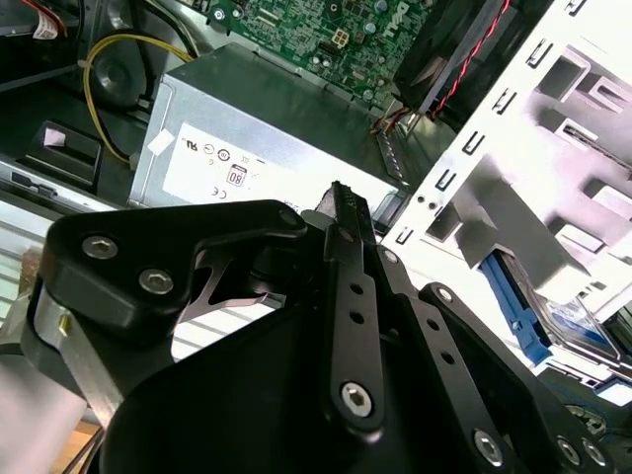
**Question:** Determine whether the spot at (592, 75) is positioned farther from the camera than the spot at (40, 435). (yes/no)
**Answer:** No

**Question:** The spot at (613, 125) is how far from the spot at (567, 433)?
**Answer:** 361 mm

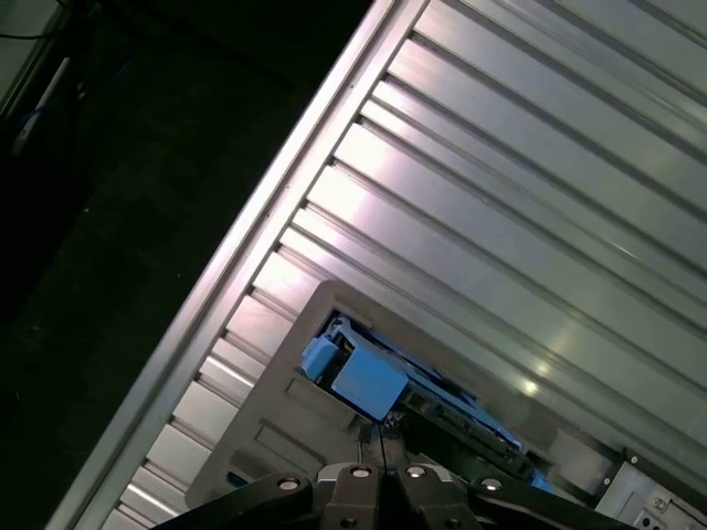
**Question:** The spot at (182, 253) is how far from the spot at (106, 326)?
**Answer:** 279 mm

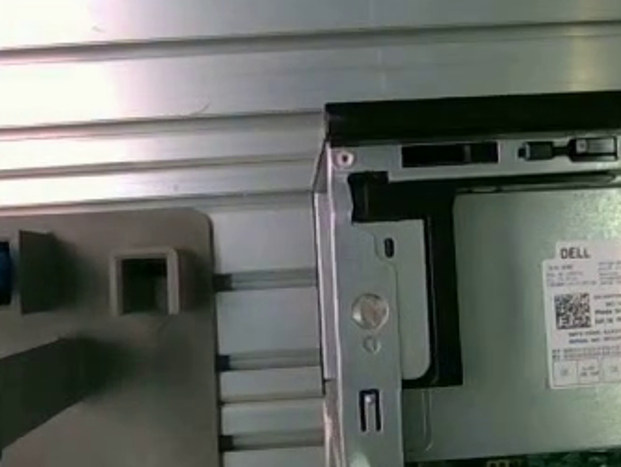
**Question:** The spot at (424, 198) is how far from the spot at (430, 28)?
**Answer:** 199 mm

